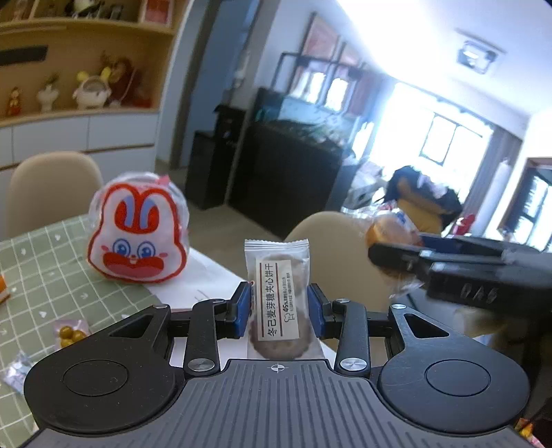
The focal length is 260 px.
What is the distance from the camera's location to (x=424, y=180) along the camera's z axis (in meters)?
1.96

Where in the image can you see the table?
(41, 275)

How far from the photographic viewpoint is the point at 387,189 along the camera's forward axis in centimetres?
210.2

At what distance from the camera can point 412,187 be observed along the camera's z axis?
200.1 centimetres

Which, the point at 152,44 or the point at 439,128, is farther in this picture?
the point at 439,128

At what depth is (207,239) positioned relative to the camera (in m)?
2.08

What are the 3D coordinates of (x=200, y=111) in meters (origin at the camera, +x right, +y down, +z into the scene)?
(-0.929, -1.422, 2.822)

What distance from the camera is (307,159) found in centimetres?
207.0

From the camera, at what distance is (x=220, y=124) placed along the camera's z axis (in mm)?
2274

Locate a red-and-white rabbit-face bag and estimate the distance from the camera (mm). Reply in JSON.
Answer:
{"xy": [137, 234], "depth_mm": 416}

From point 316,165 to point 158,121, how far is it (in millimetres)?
1256

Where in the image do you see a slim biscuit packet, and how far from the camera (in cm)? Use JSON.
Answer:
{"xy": [277, 293], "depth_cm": 14.2}

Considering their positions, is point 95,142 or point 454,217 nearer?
point 95,142

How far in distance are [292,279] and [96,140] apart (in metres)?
1.36

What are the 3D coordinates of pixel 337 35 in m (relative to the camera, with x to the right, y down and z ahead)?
(0.785, -2.502, 2.599)

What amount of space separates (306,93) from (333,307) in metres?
3.16

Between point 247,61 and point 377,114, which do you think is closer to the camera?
point 247,61

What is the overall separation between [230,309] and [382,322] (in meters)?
0.06

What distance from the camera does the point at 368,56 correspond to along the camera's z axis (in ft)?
10.79

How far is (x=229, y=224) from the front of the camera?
2373 millimetres
